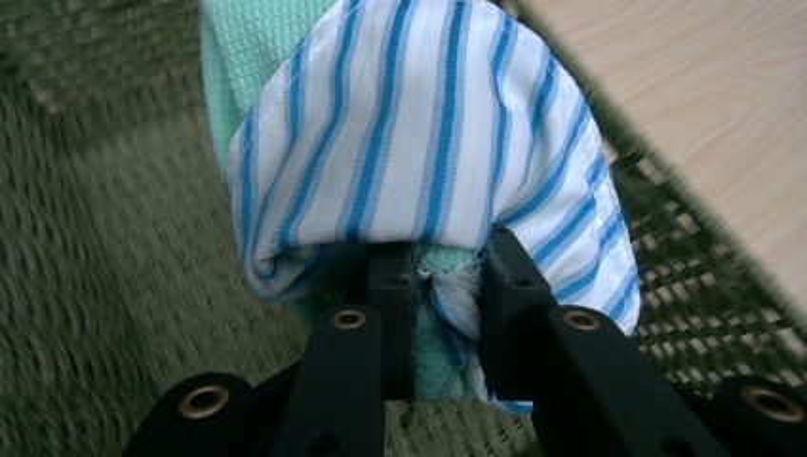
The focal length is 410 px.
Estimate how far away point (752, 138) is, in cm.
33.5
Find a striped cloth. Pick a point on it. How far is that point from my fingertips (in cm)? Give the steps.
Where the fingertips would meet: at (438, 256), depth ≈ 11.4 cm
Striped cloth: at (415, 138), depth ≈ 8.9 cm
Ahead = object depth - fingertip depth = 8.9 - 11.4 = -2.5 cm
Right of the fingertips ≈ -0.7 cm
Down from the fingertips ≈ -2.7 cm
Straight-line distance = √(ahead² + right² + down²) = √((-2.5)² + (-0.7)² + (-2.7)²) = 3.7 cm
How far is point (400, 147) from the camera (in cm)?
8.9
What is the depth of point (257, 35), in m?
0.099
